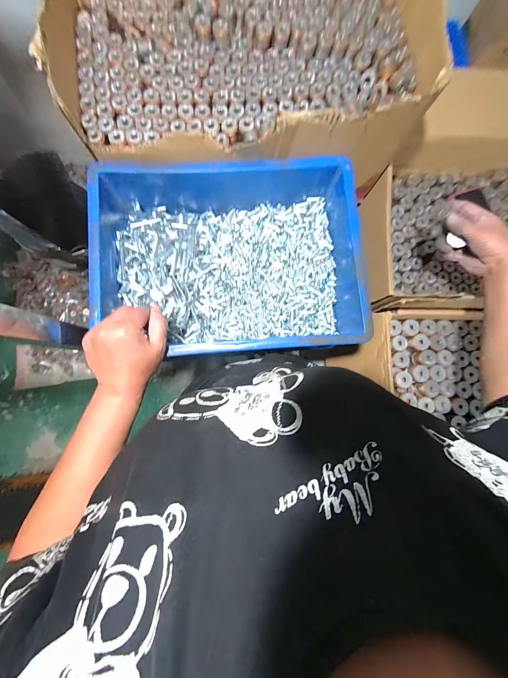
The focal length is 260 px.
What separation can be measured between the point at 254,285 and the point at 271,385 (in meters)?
0.251

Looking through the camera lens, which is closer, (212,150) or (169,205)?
(212,150)

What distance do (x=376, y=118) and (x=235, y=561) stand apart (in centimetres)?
50.6

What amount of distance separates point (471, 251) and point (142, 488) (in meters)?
0.546

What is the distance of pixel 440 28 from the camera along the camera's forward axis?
0.366 meters

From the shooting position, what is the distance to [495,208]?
589mm

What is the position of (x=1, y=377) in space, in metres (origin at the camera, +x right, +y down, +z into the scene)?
(-1.244, 0.188, 1.281)

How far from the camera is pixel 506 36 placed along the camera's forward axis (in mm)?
757

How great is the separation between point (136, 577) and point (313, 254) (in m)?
0.466

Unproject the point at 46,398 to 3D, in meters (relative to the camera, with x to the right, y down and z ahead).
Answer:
(-1.024, 0.294, 1.285)

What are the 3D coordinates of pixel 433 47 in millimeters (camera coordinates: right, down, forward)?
(264, -427, 382)

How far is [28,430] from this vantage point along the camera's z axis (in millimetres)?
1269

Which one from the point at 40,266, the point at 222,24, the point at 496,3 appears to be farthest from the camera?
the point at 40,266

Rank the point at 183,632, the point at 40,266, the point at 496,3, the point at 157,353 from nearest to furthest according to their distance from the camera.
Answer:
the point at 183,632, the point at 157,353, the point at 496,3, the point at 40,266

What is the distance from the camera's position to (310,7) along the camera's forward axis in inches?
15.04

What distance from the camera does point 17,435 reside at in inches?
50.21

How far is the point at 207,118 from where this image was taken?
0.379 m

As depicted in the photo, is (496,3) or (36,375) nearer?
(496,3)

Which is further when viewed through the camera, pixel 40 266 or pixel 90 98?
pixel 40 266

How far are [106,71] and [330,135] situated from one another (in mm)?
334

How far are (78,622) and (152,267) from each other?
406 mm

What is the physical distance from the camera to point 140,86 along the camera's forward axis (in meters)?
0.377

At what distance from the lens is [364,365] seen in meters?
0.545
